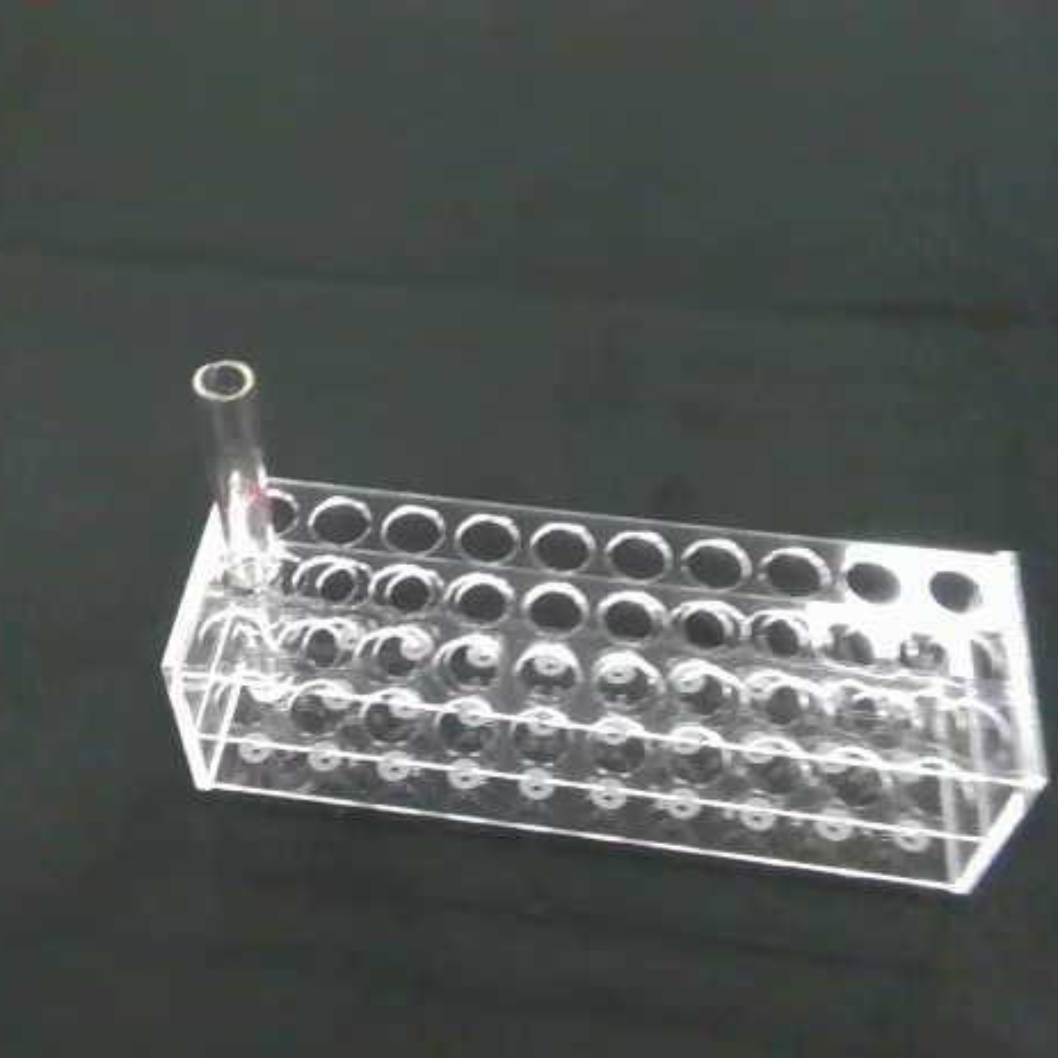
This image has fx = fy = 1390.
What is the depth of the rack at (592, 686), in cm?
40.9
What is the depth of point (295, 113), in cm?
70.3
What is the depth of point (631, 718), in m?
0.429
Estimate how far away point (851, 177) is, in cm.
66.4
